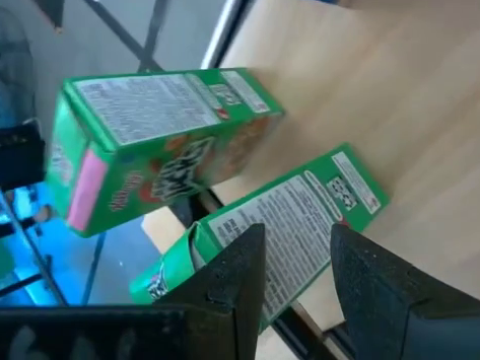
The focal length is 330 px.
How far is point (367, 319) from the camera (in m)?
0.075
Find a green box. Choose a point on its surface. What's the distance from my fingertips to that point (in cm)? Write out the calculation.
Where the fingertips would meet: pixel (299, 238), depth ≈ 11.0 cm
Green box: pixel (158, 132), depth ≈ 14.1 cm
Ahead = object depth − fingertip depth = 14.1 − 11.0 = 3.1 cm
Right of the fingertips ≈ -5.7 cm
Down from the fingertips ≈ -4.0 cm
Distance = √(ahead² + right² + down²) = √(3.1² + (-5.7)² + (-4.0)²) = 7.6 cm
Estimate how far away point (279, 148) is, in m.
0.225
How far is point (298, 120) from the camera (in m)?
0.210
